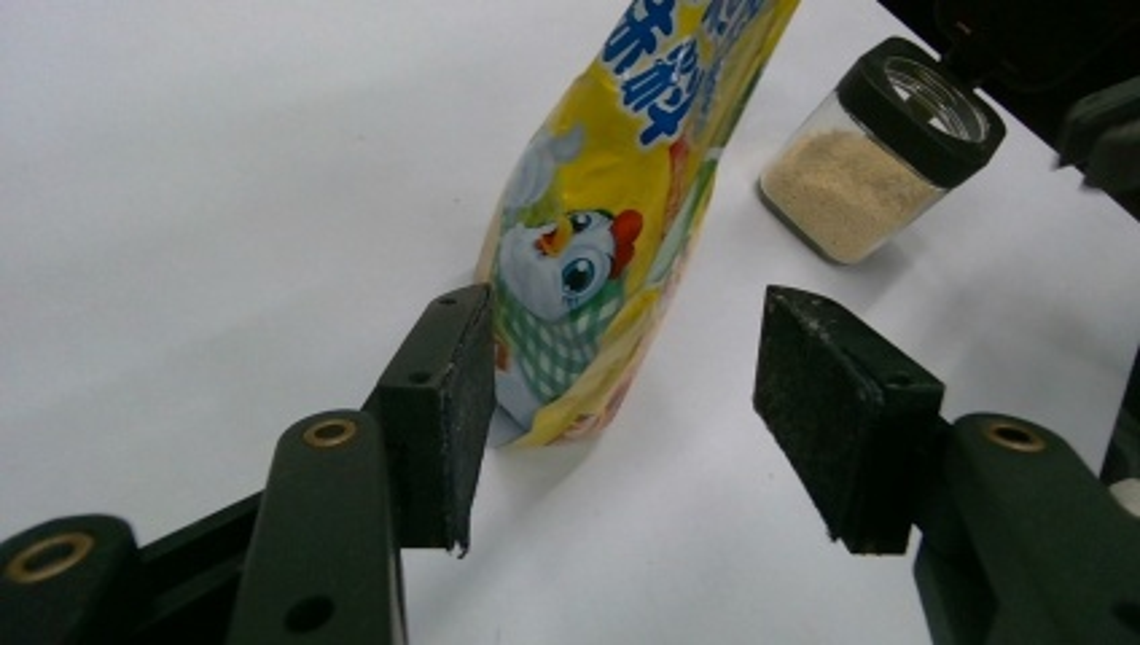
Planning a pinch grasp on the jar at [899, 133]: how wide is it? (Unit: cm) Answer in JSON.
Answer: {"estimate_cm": 6.7}
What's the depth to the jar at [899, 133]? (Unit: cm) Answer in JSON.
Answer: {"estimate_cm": 25.4}
